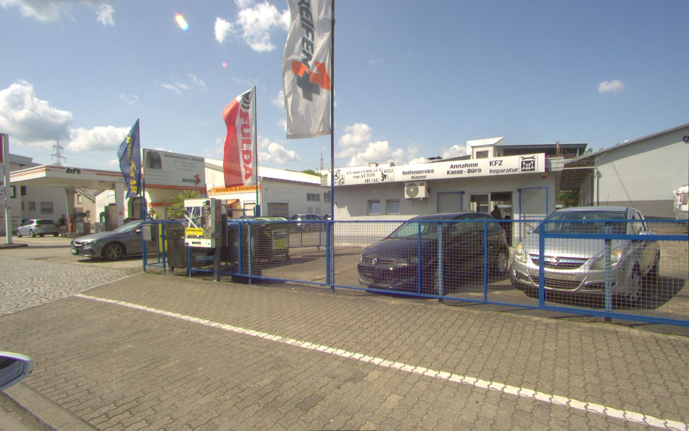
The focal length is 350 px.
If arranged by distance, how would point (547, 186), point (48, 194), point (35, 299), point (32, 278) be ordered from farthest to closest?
point (48, 194) → point (547, 186) → point (32, 278) → point (35, 299)

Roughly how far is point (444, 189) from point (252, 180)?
769 centimetres

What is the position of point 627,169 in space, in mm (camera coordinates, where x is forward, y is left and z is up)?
(26732, -21449, 3810)

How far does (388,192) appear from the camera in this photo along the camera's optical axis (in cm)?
1591

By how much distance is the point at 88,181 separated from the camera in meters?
28.8

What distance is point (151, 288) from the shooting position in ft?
23.0

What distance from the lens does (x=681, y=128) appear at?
24.8 meters

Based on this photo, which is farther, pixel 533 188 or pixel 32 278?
pixel 533 188

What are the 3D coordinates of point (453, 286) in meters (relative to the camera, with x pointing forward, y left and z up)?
(7.20, -2.21, -1.27)

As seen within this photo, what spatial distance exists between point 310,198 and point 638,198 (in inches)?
1075

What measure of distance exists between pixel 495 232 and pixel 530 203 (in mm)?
9290

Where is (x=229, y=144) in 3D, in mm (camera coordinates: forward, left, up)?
(12542, 4109, 2636)

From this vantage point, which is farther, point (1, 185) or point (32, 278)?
point (1, 185)

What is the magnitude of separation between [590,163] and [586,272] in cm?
3448

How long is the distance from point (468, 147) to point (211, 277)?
7641 centimetres

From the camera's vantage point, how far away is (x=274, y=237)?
11300 millimetres

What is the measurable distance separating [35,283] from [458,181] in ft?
44.4

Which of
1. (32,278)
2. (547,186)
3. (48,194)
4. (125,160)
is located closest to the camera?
(32,278)

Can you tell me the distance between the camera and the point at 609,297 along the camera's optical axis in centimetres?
470

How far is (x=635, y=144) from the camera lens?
26.4 metres

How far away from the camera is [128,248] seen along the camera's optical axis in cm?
1260

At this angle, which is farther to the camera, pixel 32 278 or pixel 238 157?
pixel 238 157

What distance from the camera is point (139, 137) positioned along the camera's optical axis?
17.2 meters
